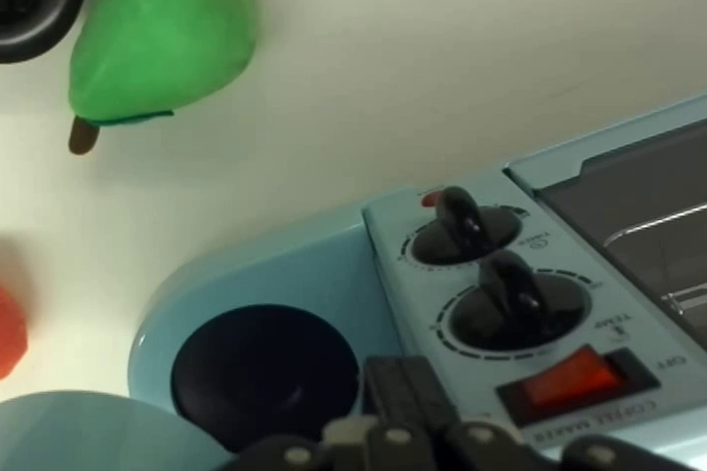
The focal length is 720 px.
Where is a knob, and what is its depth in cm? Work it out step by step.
Location: (525, 307)
Edges: (501, 350), (536, 272)
Size in pixels = sqrt((536 - 501)**2 + (350 - 272)**2) = 85 px
True size ~ 2.3 cm
Depth = focal length * true size / size in pixels = 720 * 2.3 / 85 = 19.5 cm
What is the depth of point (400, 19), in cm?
29.9
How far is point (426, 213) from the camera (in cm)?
27.8
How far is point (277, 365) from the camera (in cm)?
33.0
